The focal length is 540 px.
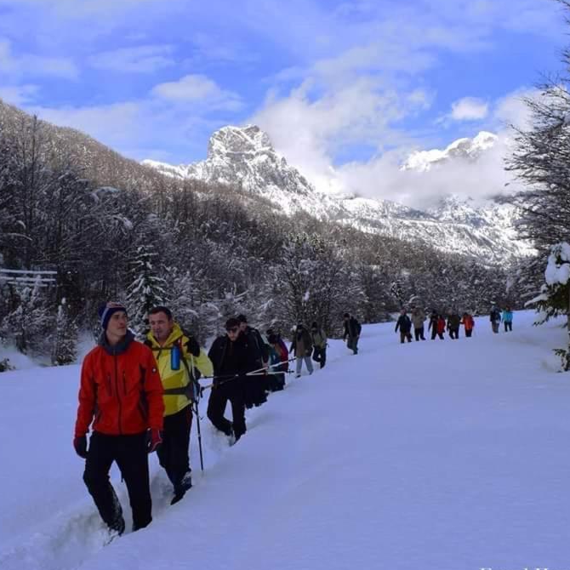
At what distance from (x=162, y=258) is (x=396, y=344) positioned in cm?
2128

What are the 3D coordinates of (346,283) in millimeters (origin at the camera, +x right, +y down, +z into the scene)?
(6498, -128, 56857)

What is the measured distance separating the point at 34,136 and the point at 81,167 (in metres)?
10.0

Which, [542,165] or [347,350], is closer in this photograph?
[542,165]

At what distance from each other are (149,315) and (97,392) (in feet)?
4.31

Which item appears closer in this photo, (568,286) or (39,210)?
(568,286)

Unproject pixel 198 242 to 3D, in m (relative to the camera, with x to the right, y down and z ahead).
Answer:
(-10.93, -5.32, 67.95)

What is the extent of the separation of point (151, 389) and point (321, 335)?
49.3 feet

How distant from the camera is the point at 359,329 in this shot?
23.9m

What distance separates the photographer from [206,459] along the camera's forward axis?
24.1ft

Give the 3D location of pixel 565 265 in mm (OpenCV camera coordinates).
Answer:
(6974, -475, 13441)

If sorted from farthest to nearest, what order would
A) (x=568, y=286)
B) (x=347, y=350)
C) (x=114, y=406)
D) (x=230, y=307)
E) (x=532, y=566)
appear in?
(x=230, y=307), (x=347, y=350), (x=568, y=286), (x=114, y=406), (x=532, y=566)

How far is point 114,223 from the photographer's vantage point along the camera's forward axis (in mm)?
39759

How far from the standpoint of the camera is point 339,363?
1919 cm

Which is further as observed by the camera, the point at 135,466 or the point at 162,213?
the point at 162,213

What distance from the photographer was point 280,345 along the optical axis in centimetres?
1676

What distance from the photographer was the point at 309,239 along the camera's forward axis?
5570cm

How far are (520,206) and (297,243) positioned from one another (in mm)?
33731

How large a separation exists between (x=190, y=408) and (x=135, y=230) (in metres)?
37.9

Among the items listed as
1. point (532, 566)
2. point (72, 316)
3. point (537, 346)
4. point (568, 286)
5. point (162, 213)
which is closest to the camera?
point (532, 566)

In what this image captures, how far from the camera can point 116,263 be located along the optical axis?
3919 cm

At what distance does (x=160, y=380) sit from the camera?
15.3 feet

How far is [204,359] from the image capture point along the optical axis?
5931 mm
